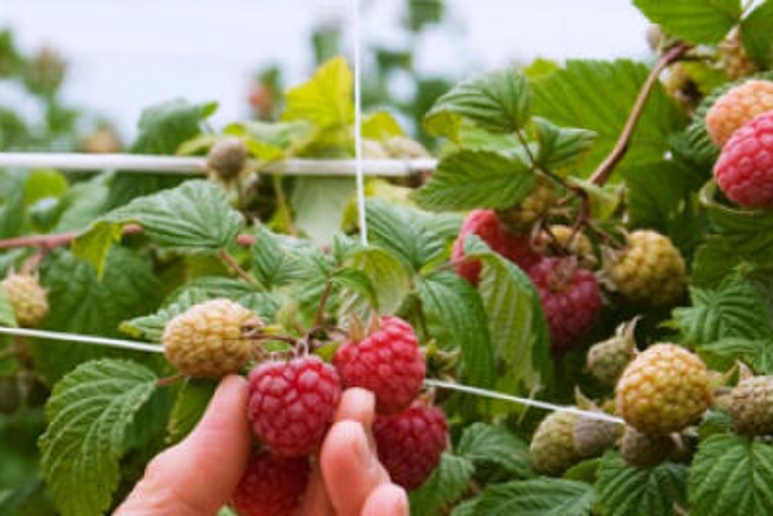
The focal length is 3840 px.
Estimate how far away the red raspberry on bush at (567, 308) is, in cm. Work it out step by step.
Opposite edges: (543, 256), (571, 348)
Real span ≈ 2.2 cm
Span in pixels = √((571 - 543)² + (348 - 256)²) = 96 px
Depth = focal length · real span / span in pixels = 3840 · 2.2 / 96 = 88.0 cm
